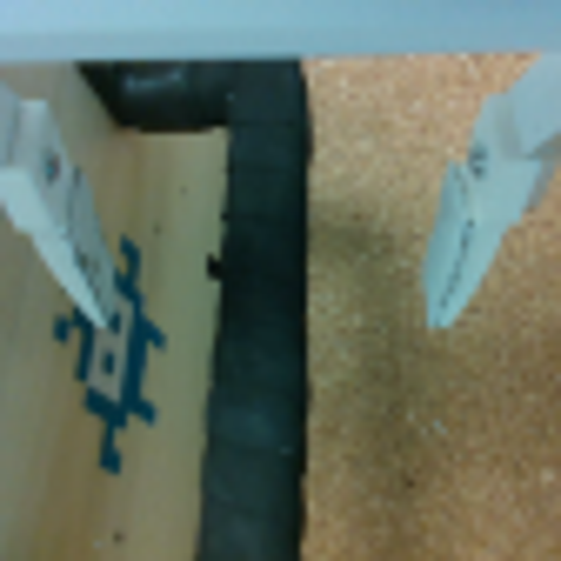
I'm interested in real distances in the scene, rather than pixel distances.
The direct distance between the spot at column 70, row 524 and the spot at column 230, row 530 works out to 0.070m.
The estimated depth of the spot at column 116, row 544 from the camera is 0.252m.
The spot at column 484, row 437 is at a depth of 0.327m.
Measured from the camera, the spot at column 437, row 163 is 0.396m away.
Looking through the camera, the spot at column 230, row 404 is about 0.196m away.
